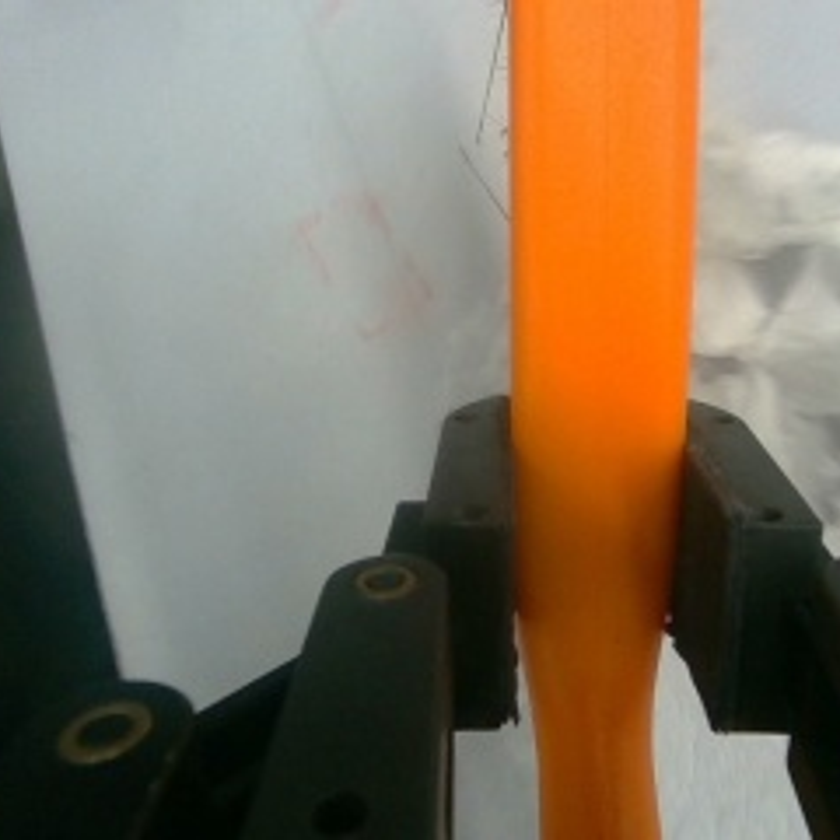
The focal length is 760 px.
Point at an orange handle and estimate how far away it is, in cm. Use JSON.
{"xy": [600, 50], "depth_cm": 8.0}
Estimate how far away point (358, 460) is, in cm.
20.8
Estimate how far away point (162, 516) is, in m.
0.210
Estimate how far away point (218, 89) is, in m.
0.244
